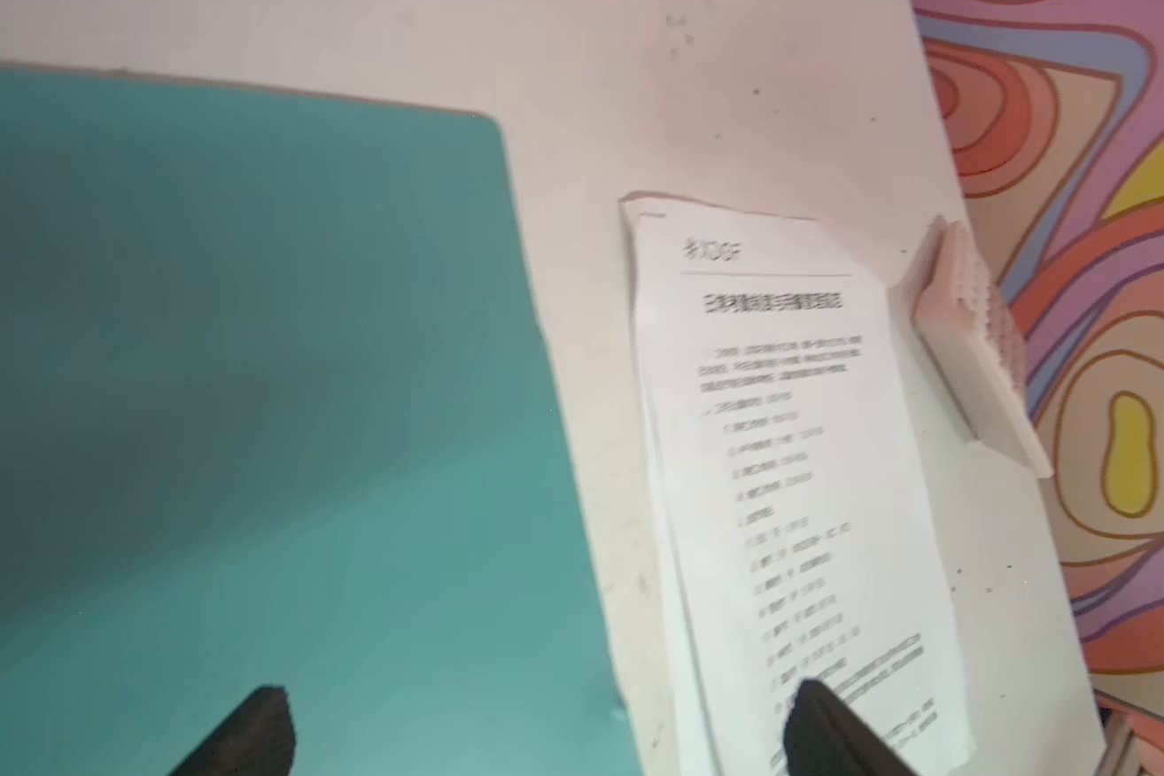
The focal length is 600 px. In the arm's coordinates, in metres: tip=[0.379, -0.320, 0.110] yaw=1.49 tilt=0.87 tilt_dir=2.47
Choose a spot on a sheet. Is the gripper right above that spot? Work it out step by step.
Sheet: at (799, 540)
Where the gripper would land: (342, 643)
Error right in the image ≈ 0.221 m
Error up in the image ≈ 0.024 m
Image right, in the arm's axes = (cos(yaw), sin(yaw)) = (cos(1.49), sin(1.49)) = (0.081, 0.997)
Image up, in the arm's axes = (-sin(yaw), cos(yaw)) = (-0.997, 0.081)
Move = error right × image right + error up × image up = 0.221 × (0.081, 0.997) + 0.024 × (-0.997, 0.081) = (-0.006, 0.222) m
New position = tip + move = (0.379, -0.320) + (-0.006, 0.222) = (0.373, -0.098) m
Length of the move = √((-0.006)² + 0.222²) = 0.222 m
Lined up (within 0.02 m)? 0.222 ≥ 0.02, so no
